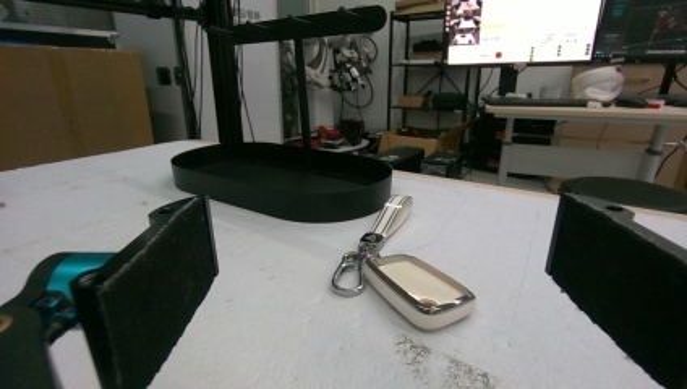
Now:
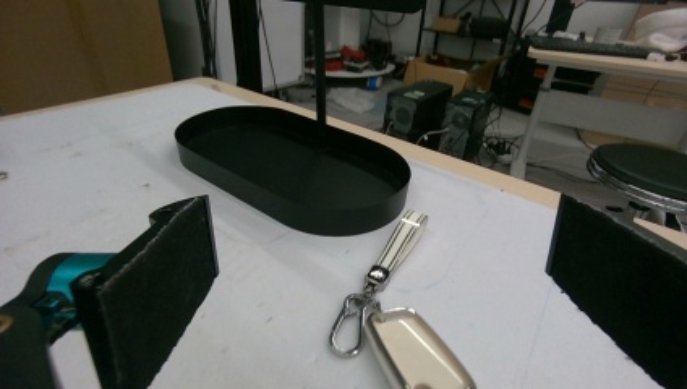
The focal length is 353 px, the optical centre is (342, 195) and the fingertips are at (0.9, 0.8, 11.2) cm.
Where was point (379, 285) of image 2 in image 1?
[374, 245]
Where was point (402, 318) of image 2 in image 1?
[400, 261]
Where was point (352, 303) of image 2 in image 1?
[350, 259]
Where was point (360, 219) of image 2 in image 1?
[350, 206]
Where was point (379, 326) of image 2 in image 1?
[379, 267]
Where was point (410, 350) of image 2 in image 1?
[412, 280]
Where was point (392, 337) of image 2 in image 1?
[393, 273]
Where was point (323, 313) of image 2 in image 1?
[323, 270]
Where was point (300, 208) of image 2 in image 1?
[293, 196]
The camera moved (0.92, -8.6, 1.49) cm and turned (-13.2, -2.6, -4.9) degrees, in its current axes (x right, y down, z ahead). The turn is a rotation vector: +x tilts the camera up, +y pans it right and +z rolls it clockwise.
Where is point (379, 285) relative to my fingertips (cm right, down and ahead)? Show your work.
Match in image 1: (374, 245)
Lens distortion: small
With the camera's turn undone = (374, 245) rotated by (13.2, 2.6, 4.9) degrees = (389, 167)
Disparity in y = 167 - 285 = -118 px
Pixels from centre = 167 - 195 = -28 px
Depth = (focal length · move down - pixels from centre · move ahead) / disparity = (353 · (-8.6) - (-28) · 1.49) / (-118) = (-3035.8 - (-41.72)) / (-118) = -2994.08 / (-118) = 25.4 cm
Right of the camera = (x - centre x) · depth / focal length = (379 - 342) · 25.4 / 353 = 2.7 cm
Down from the camera = (y - centre y) · depth / focal length = (285 - 195) · 25.4 / 353 = 6.5 cm
From the fingertips = (right, down, depth) - fingertips = (2.7, 6.5, 25.4) - (0.9, 0.8, 11.2) = (1.8, 5.7, 14.2) cm
Would closing now pinch that exact spot? no
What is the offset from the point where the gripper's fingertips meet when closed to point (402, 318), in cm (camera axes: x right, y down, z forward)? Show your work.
Match in image 1: (400, 261)
Lens distortion: small
With the camera's turn undone = (400, 261) rotated by (13.2, 2.6, 4.9) degrees = (413, 185)
Disparity in y = 185 - 318 = -133 px
Pixels from centre = 185 - 195 = -10 px
Depth = (focal length · move down - pixels from centre · move ahead) / disparity = (353 · (-8.6) - (-10) · 1.49) / (-133) = (-3035.8 - (-14.9)) / (-133) = -3020.9 / (-133) = 22.7 cm
Right of the camera = (x - centre x) · depth / focal length = (402 - 342) · 22.7 / 353 = 3.9 cm
Down from the camera = (y - centre y) · depth / focal length = (318 - 195) · 22.7 / 353 = 7.9 cm
From the fingertips = (right, down, depth) - fingertips = (3.9, 7.9, 22.7) - (0.9, 0.8, 11.2) = (3.0, 7.1, 11.5) cm
Would closing now pinch that exact spot? no
